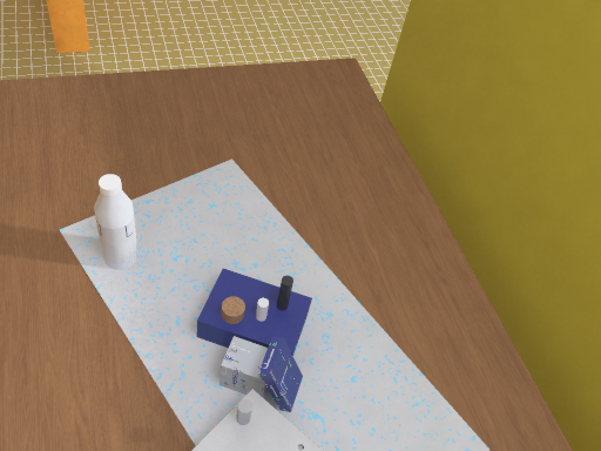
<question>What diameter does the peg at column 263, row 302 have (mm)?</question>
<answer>16</answer>
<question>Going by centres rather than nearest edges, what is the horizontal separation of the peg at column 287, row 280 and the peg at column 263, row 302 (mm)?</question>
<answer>37</answer>
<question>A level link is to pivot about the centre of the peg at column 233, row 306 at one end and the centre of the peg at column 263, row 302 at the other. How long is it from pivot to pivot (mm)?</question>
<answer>41</answer>
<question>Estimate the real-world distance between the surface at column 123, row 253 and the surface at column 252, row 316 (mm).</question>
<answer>227</answer>
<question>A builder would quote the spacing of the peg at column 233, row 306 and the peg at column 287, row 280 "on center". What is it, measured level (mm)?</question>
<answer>75</answer>
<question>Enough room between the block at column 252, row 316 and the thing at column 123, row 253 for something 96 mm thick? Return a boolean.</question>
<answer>true</answer>
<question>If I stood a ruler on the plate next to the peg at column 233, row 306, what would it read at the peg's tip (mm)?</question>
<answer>21</answer>
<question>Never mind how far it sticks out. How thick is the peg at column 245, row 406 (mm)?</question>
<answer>18</answer>
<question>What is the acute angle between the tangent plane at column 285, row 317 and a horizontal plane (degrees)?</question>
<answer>0</answer>
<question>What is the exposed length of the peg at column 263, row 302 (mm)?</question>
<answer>38</answer>
